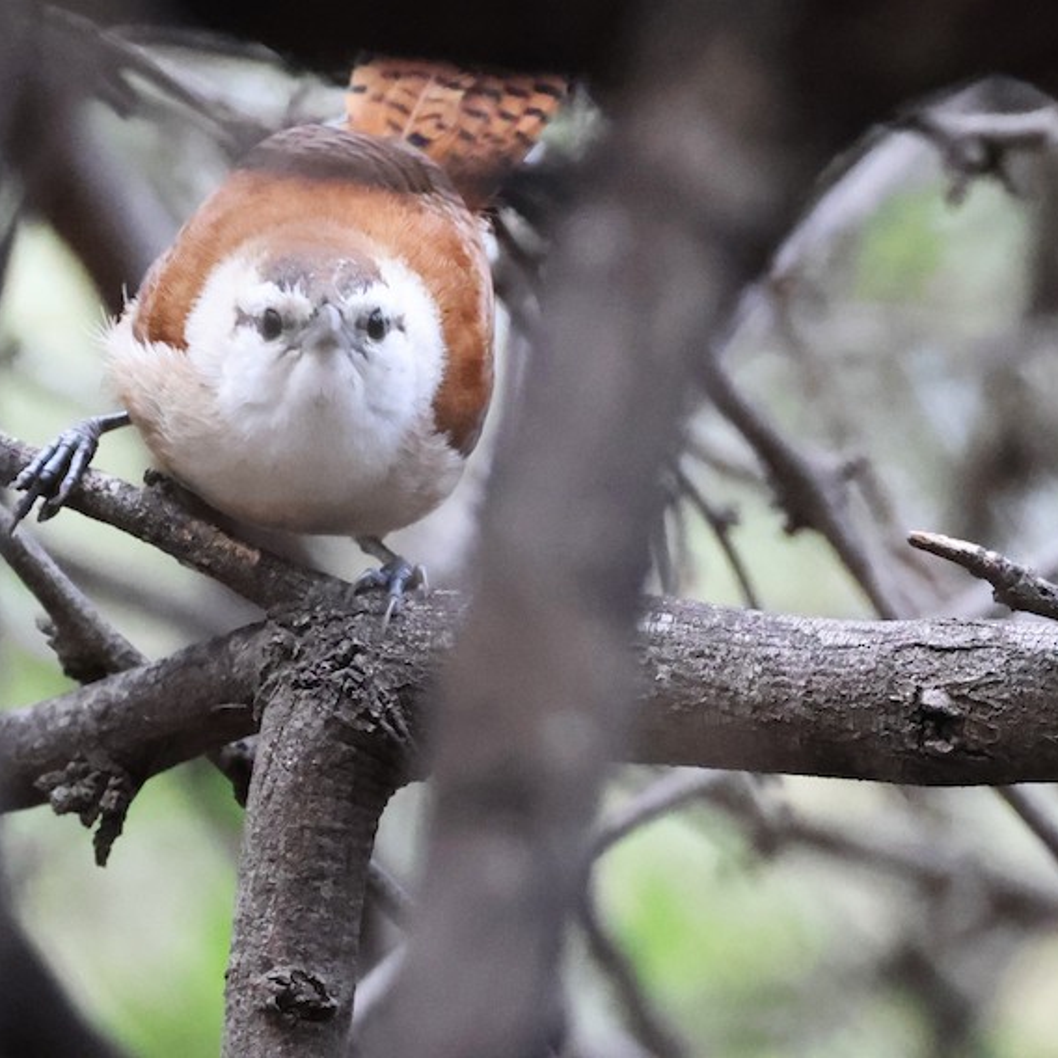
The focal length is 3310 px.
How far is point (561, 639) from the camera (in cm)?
24.8
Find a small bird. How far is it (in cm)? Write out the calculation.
Location: (325, 315)
Endpoints: (200, 494), (500, 79)
Size in the image = √((500 − 200)² + (494 − 79)²) = 512 px
True size ≈ 7.3 cm
Distance from the camera = focal length × true size ÷ size in the image = 3310 × 7.3 ÷ 512 = 47.2 cm
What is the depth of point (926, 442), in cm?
65.4
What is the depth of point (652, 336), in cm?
25.2
